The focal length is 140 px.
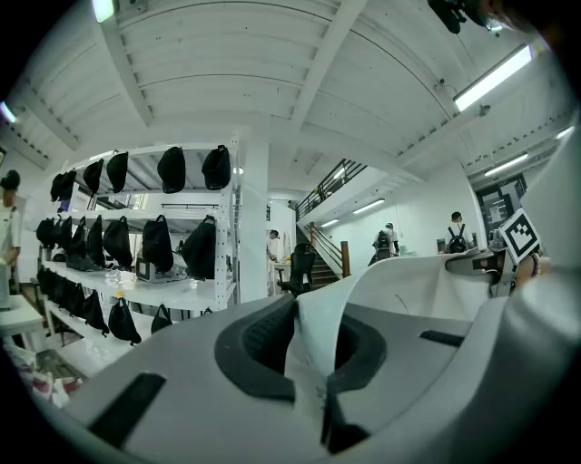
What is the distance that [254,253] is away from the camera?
1.065 m

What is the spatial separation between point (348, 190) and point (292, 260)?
2.513 meters

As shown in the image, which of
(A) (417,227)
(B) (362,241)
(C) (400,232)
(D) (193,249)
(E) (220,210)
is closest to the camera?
(D) (193,249)

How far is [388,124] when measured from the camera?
1369mm

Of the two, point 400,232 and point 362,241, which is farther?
point 362,241

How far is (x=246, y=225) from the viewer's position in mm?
1085

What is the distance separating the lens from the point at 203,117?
3.688ft

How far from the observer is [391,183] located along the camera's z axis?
115.30 inches

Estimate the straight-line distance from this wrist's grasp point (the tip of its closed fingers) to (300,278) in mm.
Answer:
2133

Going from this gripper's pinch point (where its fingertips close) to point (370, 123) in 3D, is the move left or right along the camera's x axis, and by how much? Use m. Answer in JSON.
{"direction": "right", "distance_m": 1.035}

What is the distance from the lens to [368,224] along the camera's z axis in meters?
4.165

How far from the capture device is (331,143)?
1.586 m

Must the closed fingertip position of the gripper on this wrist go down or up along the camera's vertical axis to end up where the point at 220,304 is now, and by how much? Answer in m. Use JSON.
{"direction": "down", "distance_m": 0.281}

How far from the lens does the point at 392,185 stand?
299.7cm

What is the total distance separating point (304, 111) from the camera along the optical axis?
3.911 ft

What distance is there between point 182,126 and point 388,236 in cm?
407.0

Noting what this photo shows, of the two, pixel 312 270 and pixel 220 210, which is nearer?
pixel 220 210

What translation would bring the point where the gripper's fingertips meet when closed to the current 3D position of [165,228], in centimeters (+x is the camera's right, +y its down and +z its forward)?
(-58.1, -5.8, 37.8)

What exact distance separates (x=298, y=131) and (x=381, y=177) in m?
1.962

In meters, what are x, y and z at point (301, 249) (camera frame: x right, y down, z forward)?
(0.144, 0.318, 2.160)

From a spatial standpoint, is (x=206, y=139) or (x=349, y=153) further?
(x=349, y=153)

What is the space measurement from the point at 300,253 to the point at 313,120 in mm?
1886

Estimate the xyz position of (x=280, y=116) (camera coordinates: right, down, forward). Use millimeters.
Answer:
(-144, -1387, 1389)

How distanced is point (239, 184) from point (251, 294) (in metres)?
0.964

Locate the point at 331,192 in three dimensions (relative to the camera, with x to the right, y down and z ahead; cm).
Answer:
(136.2, -130.5, 460.3)

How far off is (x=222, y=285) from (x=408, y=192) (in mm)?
4163

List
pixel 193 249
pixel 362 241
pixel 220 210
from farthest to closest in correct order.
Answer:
pixel 362 241 > pixel 220 210 > pixel 193 249
